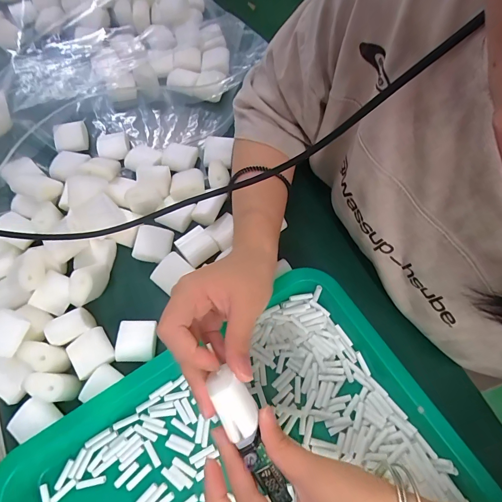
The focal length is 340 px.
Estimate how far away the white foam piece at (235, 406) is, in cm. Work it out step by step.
Opposite edges: (217, 370), (252, 441)
Physical size ≈ 4.9 cm
Size in the image = √((252 − 217)² + (441 − 370)²) = 79 px
Depth = focal length × physical size ÷ size in the image = 340 × 4.9 ÷ 79 = 21.1 cm
